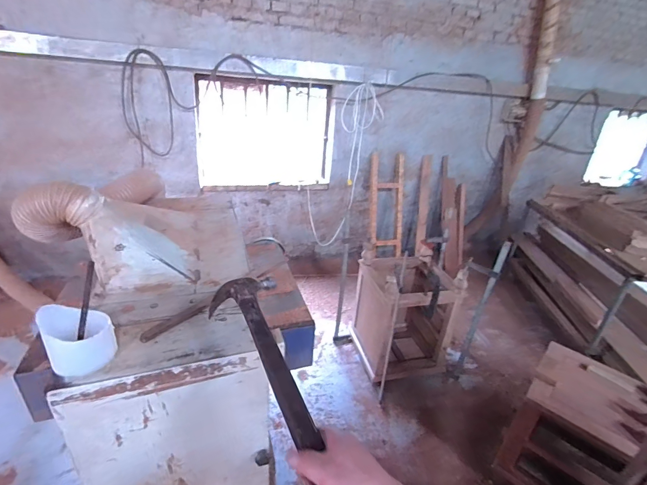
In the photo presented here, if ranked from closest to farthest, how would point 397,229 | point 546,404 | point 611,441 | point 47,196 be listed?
point 47,196 → point 611,441 → point 546,404 → point 397,229

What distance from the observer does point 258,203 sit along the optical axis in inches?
99.62

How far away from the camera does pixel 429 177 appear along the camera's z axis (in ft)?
9.004

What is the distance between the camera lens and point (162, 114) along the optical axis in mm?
2079

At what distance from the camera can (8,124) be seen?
1.890 meters

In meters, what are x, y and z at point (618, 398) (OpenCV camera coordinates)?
(0.965, 0.512, 1.102)

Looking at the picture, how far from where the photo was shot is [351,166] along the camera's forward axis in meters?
2.557

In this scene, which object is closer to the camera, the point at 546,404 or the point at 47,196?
the point at 47,196

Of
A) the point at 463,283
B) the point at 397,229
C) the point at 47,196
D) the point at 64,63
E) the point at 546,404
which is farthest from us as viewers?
the point at 397,229

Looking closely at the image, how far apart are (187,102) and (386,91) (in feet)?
4.469

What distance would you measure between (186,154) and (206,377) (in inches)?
76.80

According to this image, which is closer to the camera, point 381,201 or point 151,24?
point 151,24

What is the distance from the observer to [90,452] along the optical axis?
1.991ft

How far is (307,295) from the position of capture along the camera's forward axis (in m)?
2.424

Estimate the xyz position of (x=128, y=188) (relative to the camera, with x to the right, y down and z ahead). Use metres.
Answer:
(-0.639, -0.177, 1.106)

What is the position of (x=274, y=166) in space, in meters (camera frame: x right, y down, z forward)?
(-0.380, -0.589, 2.605)

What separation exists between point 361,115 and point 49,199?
2.026 meters

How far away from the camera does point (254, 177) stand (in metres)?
2.596

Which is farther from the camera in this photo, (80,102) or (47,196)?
(80,102)

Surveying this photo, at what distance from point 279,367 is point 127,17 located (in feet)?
7.152

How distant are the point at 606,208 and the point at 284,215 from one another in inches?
78.48

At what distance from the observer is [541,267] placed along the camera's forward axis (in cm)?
233.1

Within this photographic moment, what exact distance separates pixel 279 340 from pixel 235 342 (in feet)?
0.353
